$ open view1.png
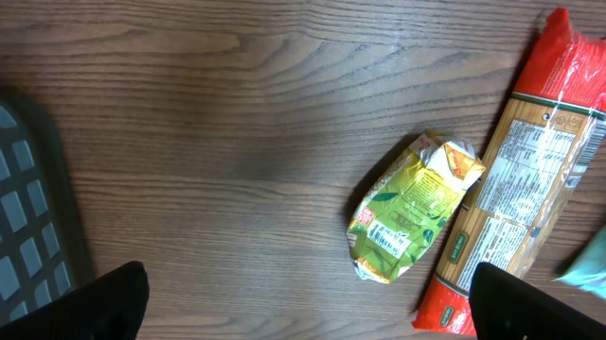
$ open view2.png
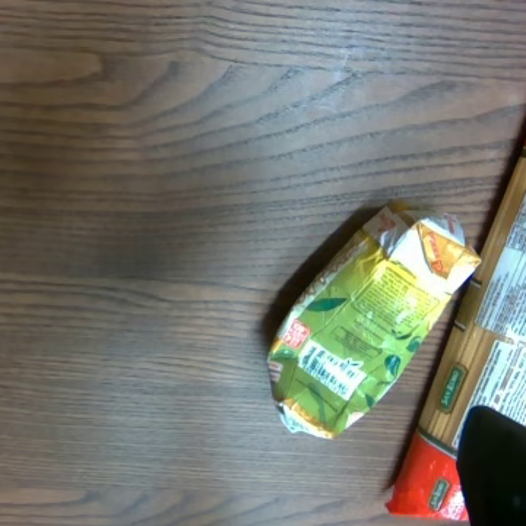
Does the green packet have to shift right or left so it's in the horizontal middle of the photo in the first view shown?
left

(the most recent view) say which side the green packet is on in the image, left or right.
right

